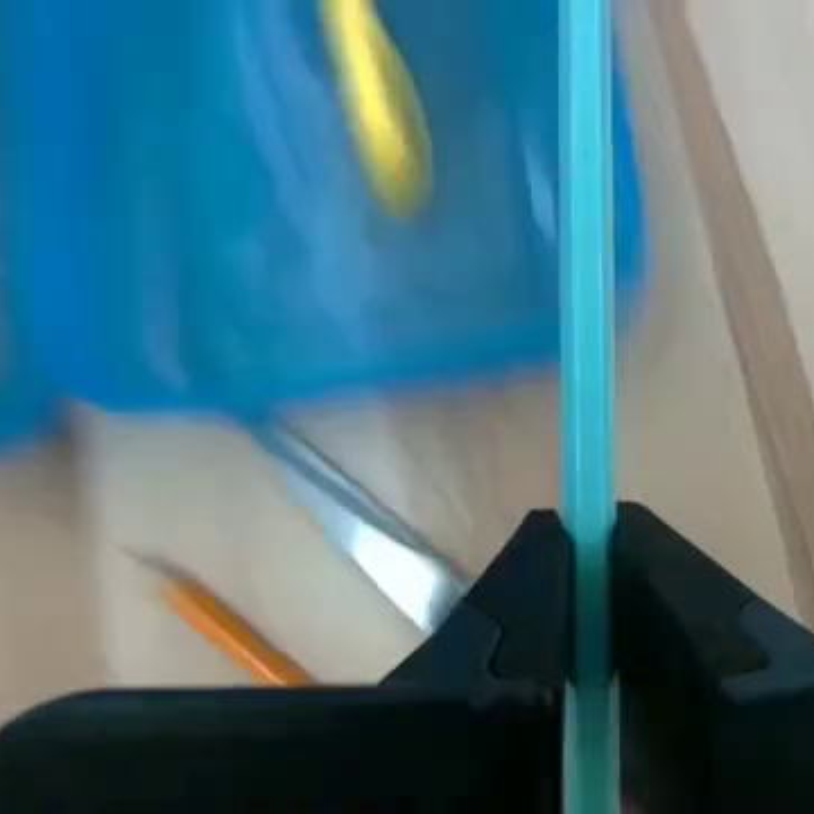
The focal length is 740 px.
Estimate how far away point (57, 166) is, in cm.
22.6
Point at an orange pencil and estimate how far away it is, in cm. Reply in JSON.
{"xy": [211, 618], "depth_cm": 20.0}
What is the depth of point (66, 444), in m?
0.215
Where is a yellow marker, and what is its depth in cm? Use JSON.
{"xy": [380, 98], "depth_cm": 20.8}
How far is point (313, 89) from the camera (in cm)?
22.2
